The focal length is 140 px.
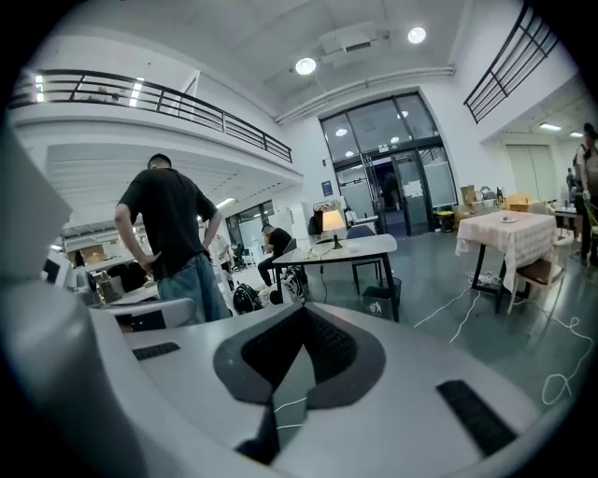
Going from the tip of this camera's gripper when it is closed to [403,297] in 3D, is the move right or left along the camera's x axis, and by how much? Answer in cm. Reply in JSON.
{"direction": "right", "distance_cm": 114.6}

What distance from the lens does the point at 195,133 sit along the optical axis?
1.477 meters

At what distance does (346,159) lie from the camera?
402.1cm

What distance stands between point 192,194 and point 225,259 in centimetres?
245.8

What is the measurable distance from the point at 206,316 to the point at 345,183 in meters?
4.496

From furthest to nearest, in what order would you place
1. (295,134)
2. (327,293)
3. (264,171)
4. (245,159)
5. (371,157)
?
(295,134) → (371,157) → (264,171) → (245,159) → (327,293)

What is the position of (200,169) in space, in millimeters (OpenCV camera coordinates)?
(-2133, -1366, 2423)

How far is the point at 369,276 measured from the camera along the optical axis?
2056 millimetres

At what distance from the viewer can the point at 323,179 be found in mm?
4230

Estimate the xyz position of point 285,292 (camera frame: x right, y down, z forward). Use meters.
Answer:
(-0.205, 0.681, 1.594)

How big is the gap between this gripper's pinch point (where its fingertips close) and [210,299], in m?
0.907

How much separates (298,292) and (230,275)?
1.831 m

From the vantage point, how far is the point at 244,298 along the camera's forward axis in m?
1.644

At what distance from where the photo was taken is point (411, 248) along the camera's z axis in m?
2.666

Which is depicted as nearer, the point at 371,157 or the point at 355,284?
the point at 355,284

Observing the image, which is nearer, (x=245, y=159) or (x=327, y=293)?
(x=327, y=293)

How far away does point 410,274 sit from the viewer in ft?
5.669

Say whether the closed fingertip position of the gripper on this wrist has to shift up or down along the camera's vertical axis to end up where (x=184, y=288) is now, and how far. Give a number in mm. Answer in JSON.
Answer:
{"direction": "down", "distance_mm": 228}

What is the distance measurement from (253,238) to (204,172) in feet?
12.819

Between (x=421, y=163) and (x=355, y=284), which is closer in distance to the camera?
(x=355, y=284)

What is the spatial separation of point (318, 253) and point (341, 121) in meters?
4.910

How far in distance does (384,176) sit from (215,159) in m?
4.213

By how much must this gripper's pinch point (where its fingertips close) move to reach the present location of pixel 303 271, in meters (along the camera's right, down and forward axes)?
(0.011, 0.469, 1.894)

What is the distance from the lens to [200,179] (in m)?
2.834

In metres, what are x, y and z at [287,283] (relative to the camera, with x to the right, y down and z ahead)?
(-0.192, 0.598, 1.693)

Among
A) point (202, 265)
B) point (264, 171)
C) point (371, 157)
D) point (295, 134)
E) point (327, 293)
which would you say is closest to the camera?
point (202, 265)

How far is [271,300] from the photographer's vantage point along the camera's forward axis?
1.598 metres
